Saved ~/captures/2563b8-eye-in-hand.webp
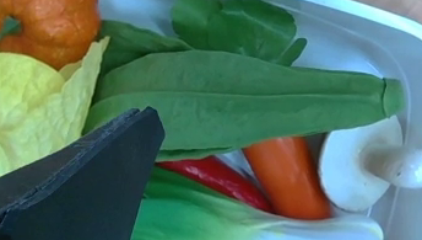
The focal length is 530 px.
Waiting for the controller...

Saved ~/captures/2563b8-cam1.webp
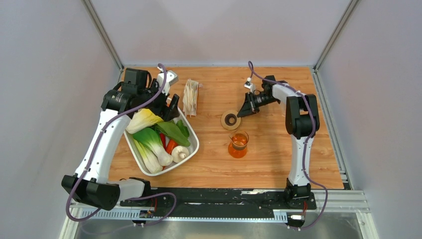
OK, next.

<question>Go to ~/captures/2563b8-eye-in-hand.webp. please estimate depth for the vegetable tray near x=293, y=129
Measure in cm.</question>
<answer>approximately 32.4 centimeters</answer>
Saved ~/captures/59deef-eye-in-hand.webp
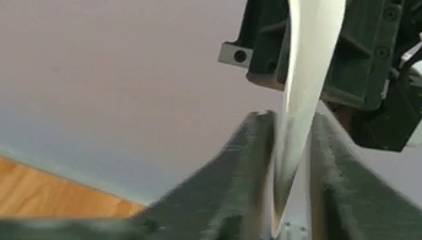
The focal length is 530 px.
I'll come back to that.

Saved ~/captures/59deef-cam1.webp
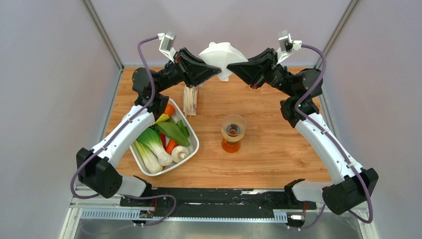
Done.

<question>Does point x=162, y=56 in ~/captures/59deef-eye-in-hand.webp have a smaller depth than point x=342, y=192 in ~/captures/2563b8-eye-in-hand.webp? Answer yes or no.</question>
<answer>no</answer>
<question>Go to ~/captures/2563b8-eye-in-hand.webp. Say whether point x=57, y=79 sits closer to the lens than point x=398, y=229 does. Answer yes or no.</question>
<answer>yes</answer>
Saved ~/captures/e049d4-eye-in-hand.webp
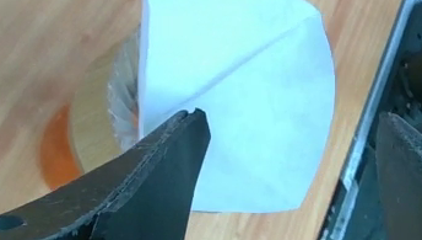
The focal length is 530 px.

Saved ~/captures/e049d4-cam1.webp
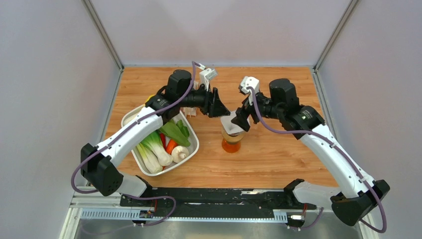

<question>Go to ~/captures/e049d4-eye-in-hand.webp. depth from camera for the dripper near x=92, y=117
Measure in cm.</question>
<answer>approximately 27.3 centimeters</answer>
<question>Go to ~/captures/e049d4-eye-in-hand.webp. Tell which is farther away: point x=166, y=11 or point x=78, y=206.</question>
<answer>point x=166, y=11</answer>
